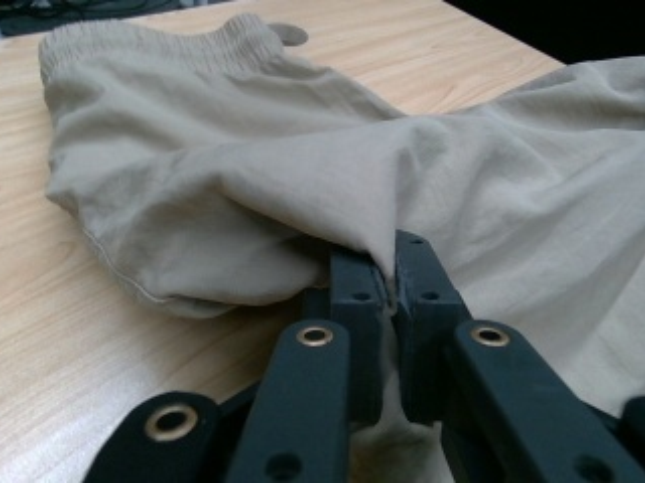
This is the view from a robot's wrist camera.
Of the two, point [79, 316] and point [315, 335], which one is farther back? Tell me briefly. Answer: Point [79, 316].
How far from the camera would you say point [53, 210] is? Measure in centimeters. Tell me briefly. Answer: Roughly 25.0 cm from the viewpoint.
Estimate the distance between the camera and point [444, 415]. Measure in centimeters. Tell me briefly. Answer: 7.9 cm from the camera.
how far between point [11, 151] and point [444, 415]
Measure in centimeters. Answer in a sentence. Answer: It comes to 30.6 cm.
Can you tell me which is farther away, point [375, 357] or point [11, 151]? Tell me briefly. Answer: point [11, 151]
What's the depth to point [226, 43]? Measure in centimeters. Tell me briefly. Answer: Roughly 31.9 cm.
